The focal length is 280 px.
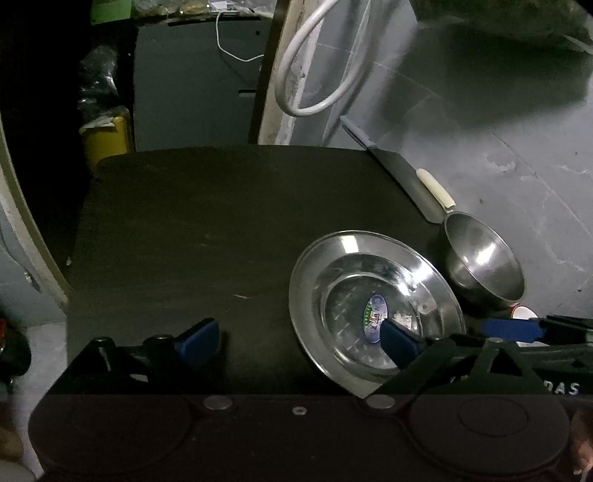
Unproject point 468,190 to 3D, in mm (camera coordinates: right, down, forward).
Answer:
(246, -91, 347)

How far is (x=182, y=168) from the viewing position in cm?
27.7

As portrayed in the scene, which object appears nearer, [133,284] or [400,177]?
[133,284]

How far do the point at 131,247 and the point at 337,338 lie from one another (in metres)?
0.177

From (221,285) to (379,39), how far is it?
54.1 cm

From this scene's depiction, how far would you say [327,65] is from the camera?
0.495 meters

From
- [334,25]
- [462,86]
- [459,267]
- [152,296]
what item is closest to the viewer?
[152,296]

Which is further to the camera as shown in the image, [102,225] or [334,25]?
[334,25]

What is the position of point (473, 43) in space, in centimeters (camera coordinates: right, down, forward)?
(25.5, -30.9, 25.9)

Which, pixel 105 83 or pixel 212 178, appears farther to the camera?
pixel 105 83

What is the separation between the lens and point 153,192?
244mm

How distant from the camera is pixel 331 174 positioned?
1.120 ft

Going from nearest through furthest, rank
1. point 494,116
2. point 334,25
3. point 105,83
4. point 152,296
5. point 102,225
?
1. point 152,296
2. point 102,225
3. point 494,116
4. point 334,25
5. point 105,83

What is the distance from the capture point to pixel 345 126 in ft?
1.547

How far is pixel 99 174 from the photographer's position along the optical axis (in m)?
0.242

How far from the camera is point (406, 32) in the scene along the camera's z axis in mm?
355

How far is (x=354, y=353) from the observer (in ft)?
0.619

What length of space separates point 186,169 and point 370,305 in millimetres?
235

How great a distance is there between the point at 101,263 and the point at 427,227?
1.156 feet

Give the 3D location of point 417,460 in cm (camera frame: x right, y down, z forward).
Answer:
(2.2, 4.0, 3.8)

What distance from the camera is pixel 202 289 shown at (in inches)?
7.59

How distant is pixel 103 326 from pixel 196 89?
2.773 feet

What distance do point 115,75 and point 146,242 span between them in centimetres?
134.7
